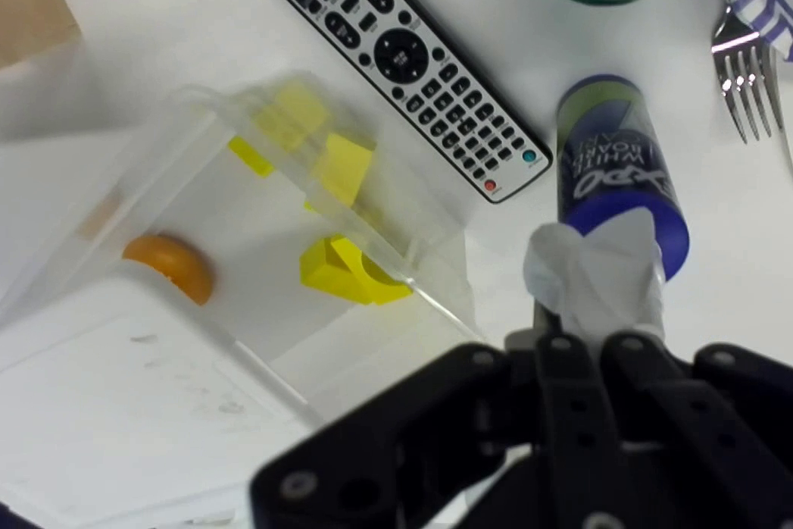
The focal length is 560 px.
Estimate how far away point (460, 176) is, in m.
0.360
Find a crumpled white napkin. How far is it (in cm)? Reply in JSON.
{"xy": [608, 274], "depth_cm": 15.6}
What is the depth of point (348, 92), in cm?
33.6
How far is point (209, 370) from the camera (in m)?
0.317
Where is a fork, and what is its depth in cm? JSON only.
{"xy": [744, 74], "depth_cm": 29.3}
